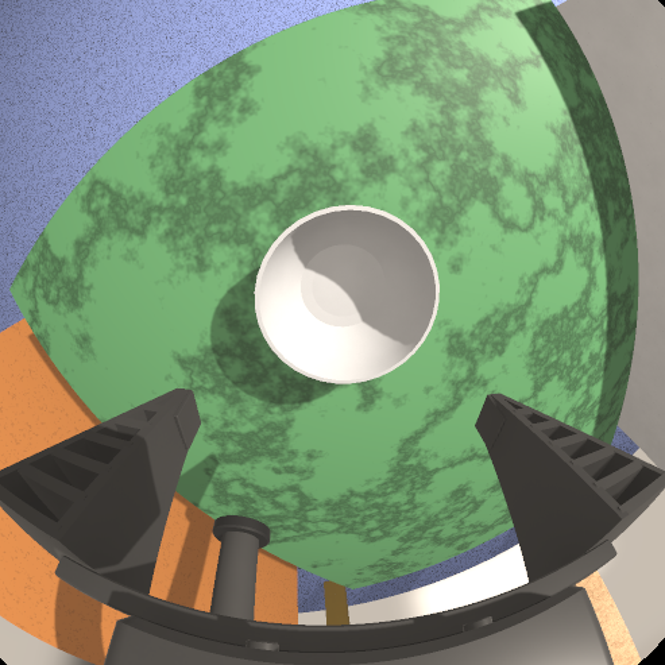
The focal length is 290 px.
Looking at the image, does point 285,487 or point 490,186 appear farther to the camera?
point 285,487

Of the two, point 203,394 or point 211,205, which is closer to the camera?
point 211,205

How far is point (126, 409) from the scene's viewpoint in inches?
10.22

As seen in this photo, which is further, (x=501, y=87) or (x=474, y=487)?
(x=474, y=487)

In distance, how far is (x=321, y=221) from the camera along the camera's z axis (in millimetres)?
177

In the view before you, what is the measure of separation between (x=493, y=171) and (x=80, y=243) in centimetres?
37.2

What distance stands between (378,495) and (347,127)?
0.411 metres

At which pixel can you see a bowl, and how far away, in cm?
(347, 294), 22.5 cm

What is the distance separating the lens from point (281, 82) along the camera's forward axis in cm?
15.5

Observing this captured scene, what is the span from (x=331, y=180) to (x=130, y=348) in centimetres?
23.5

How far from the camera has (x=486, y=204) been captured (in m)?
0.205

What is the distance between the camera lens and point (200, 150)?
171mm

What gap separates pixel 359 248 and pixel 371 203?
0.120 ft

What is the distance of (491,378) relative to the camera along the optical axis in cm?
28.0

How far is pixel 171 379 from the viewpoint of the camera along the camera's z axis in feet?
0.813

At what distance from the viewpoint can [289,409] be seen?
0.271 m

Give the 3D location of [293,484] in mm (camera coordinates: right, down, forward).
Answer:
(-47, 188, 322)

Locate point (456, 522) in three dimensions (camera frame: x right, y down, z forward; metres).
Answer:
(0.230, 0.350, 0.421)
